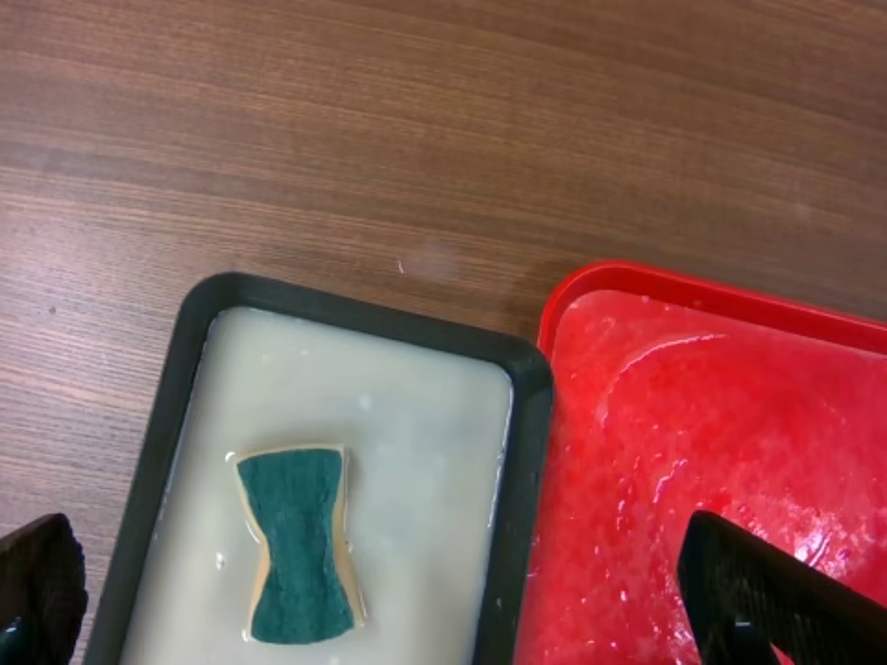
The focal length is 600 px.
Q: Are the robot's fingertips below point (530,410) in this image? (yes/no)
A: yes
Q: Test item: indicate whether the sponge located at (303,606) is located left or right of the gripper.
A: left
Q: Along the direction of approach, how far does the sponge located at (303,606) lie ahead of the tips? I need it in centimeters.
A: roughly 12.2 centimeters
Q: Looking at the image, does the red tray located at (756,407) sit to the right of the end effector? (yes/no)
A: yes
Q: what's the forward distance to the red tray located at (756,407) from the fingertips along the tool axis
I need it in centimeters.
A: roughly 22.3 centimeters
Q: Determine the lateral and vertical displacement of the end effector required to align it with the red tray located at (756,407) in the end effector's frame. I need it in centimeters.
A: right 22.0 centimeters, down 11.9 centimeters
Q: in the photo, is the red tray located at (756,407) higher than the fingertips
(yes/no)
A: yes
